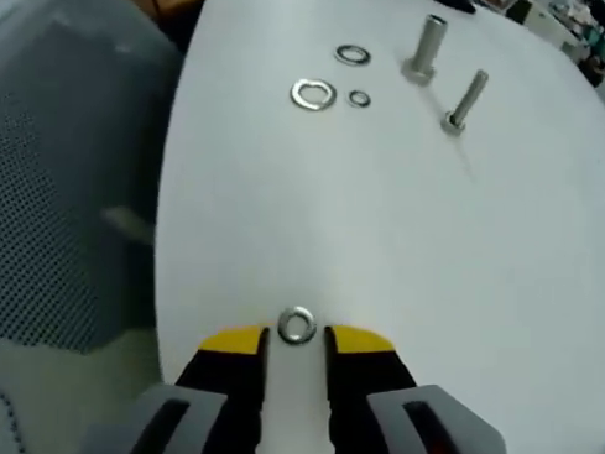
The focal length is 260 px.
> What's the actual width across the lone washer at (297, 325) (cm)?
1.9 centimetres
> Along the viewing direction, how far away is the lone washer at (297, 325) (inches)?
4.9 inches
